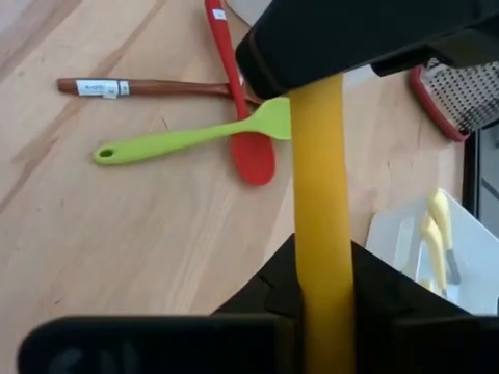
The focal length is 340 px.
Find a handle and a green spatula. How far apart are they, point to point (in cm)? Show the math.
Handle: pixel (324, 259), depth: about 7.6 cm
Green spatula: pixel (192, 135), depth: about 28.9 cm
Difference in the image plane: about 10.6 cm
Depth difference = 28.9 - 7.6 = 21.3 cm
Total distance = sqrt(difference in the image plane^2 + depth difference^2) = sqrt(10.6^2 + 21.3^2) = 23.8 cm
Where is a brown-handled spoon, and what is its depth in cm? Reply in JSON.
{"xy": [146, 87], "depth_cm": 28.7}
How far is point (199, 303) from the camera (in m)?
0.271
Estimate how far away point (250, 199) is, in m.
0.323
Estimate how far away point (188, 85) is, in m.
0.309
